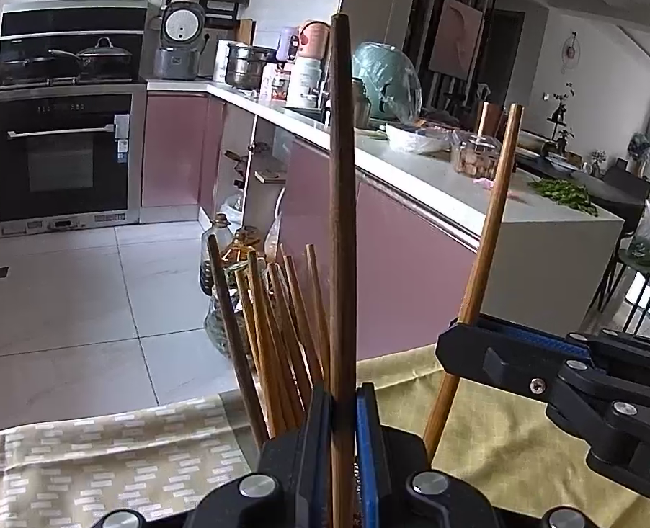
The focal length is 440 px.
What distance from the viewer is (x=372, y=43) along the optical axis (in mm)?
1658

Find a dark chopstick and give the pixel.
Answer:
(340, 195)

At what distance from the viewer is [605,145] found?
4892mm

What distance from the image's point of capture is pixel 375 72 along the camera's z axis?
1.614m

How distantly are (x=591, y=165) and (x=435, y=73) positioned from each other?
260.8cm

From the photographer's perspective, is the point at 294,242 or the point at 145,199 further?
the point at 145,199

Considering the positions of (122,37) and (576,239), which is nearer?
(576,239)

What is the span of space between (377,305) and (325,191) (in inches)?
14.94

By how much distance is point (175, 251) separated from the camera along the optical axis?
2156 millimetres

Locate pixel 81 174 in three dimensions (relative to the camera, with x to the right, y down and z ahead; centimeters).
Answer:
(-129.3, -48.6, 207.9)

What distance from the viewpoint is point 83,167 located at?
206.8 centimetres

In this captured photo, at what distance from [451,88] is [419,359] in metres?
3.733

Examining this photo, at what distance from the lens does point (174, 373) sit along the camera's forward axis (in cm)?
140.7

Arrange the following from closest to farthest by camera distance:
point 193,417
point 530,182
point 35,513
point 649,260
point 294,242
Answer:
point 35,513 → point 193,417 → point 530,182 → point 294,242 → point 649,260

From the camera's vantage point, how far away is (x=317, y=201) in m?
1.300

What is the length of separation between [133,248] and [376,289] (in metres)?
1.531

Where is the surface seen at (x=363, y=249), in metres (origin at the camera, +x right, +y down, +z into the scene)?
(0.096, -0.036, 1.106)

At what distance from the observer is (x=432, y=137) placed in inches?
44.12
